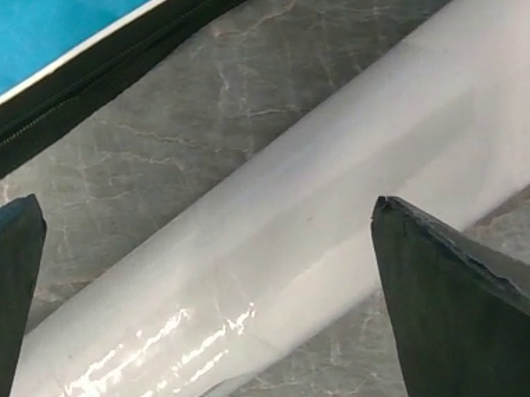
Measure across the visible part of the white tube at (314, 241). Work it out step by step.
Physical size ≈ 6.3 cm
Opposite edges: (255, 158), (358, 303)
Size in the image = √((358 − 255)² + (303 − 158)²) = 178 px
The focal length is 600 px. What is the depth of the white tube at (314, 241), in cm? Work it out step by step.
Distance from the camera = focal length × physical size / size in the image = 600 × 6.3 / 178 = 21.2 cm
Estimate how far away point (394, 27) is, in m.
0.241
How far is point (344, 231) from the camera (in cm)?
20.4
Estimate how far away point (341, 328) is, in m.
0.268
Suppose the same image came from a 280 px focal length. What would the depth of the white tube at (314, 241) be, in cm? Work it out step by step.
Distance from the camera = focal length × physical size / size in the image = 280 × 6.3 / 178 = 9.9 cm
